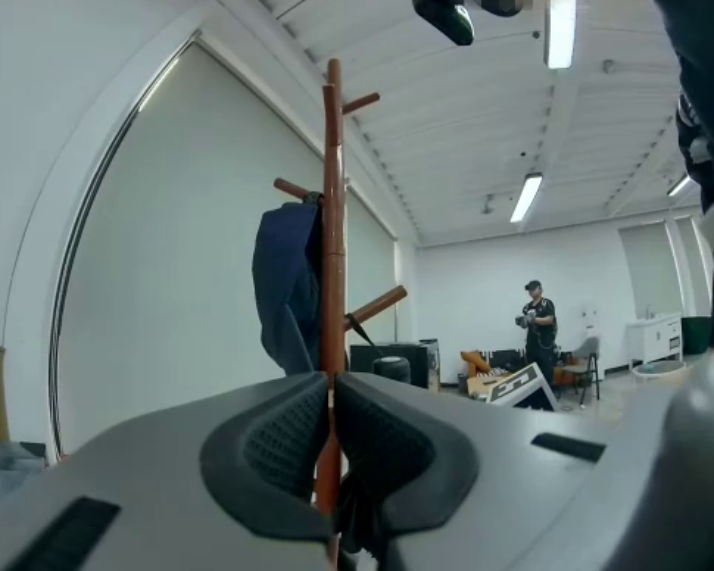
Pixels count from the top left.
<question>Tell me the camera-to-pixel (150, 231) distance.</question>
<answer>0.63 metres</answer>
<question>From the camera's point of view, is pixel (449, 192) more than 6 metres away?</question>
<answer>no</answer>
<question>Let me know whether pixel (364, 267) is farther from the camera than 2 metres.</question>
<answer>yes</answer>
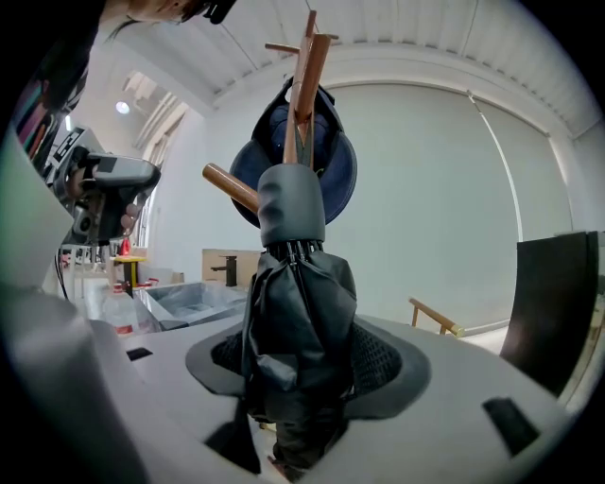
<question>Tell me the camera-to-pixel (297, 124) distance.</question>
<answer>0.13 metres</answer>
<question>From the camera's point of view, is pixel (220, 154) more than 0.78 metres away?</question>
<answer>yes</answer>
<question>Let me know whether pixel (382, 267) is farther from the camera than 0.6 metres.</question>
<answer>yes</answer>
